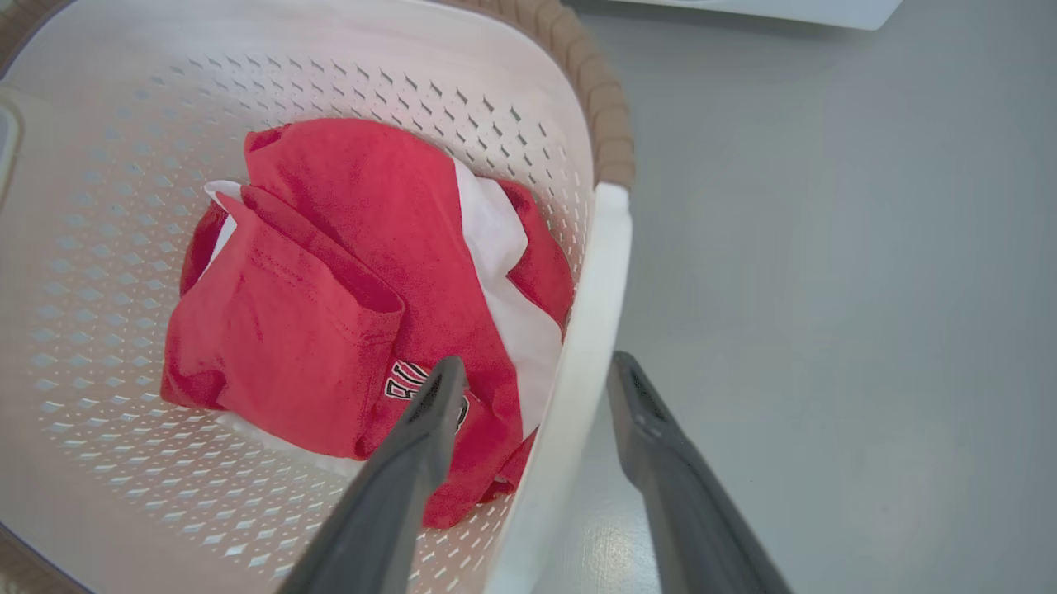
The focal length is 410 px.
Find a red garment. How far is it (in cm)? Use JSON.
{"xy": [335, 298], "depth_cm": 17.9}
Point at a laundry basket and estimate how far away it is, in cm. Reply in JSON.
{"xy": [163, 508], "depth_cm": 19.0}
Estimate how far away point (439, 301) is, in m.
0.184
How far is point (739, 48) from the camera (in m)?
0.243
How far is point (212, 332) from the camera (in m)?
0.200
